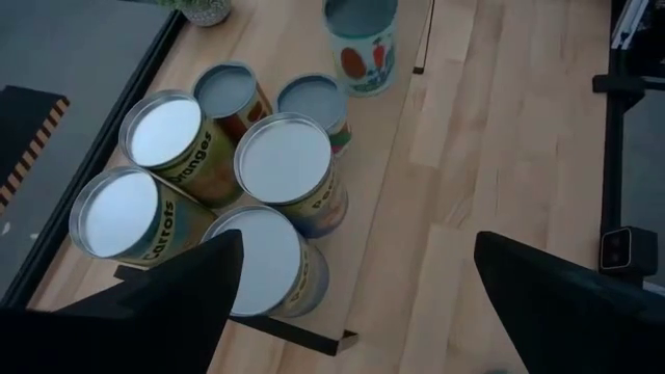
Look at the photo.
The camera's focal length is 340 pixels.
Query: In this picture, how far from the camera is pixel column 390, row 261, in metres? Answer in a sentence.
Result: In camera coordinates, pixel column 390, row 261 has a depth of 0.432 metres.
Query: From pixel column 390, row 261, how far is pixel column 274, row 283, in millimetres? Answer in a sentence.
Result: The vector from pixel column 390, row 261 to pixel column 274, row 283 has a length of 259 millimetres.
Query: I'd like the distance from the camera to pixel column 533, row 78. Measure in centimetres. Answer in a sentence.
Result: The distance between the lens and pixel column 533, row 78 is 49.2 centimetres.
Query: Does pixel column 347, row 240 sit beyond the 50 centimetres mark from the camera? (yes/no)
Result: no
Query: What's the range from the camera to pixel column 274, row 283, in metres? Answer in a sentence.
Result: The camera sees pixel column 274, row 283 at a depth of 0.199 metres.
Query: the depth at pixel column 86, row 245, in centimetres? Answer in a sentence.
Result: Pixel column 86, row 245 sits 22.7 centimetres from the camera.
